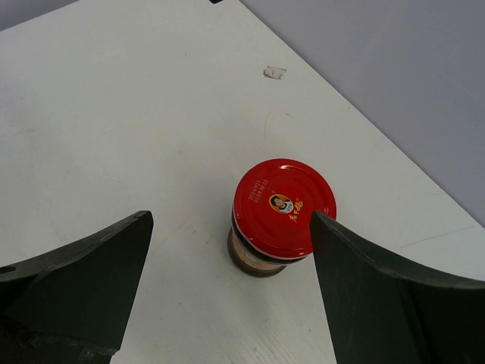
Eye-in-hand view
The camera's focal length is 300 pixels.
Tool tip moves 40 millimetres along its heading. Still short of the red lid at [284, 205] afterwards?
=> no
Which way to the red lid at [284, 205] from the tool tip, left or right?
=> right
